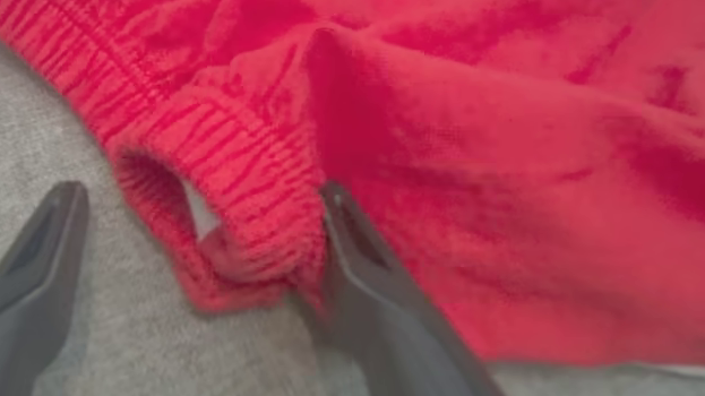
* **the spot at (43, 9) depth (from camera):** 0.103 meters
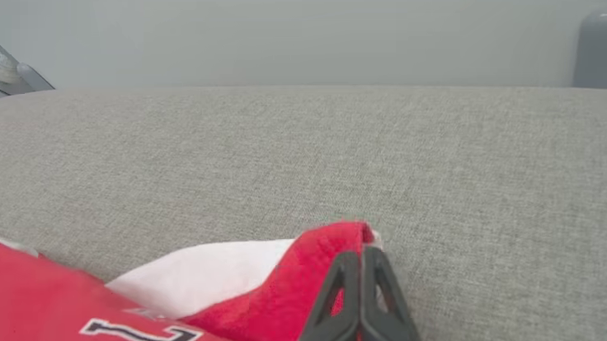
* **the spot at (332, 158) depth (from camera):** 0.186 meters
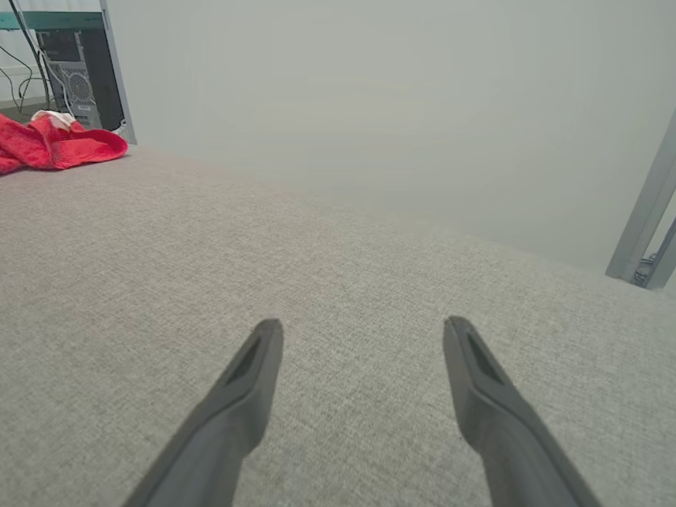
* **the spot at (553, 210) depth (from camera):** 0.507 meters
